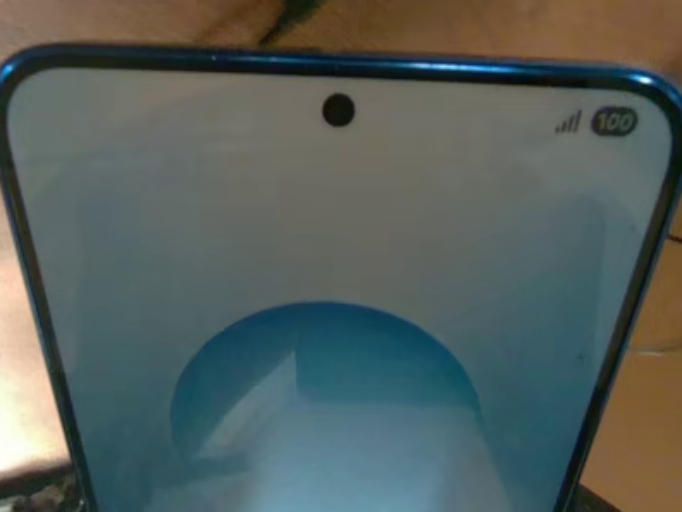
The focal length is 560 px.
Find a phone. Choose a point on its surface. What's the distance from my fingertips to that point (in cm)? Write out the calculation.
Where the fingertips would meet: at (329, 509), depth ≈ 9.5 cm
Phone: at (340, 238), depth ≈ 6.5 cm
Ahead = object depth - fingertip depth = 6.5 - 9.5 = -3.0 cm
Right of the fingertips ≈ 0.2 cm
Down from the fingertips ≈ -4.2 cm
Total distance = sqrt(ahead^2 + right^2 + down^2) = sqrt((-3.0)^2 + 0.2^2 + (-4.2)^2) = 5.2 cm
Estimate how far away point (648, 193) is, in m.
0.06
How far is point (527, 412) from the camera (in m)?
0.08
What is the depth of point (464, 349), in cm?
7.1
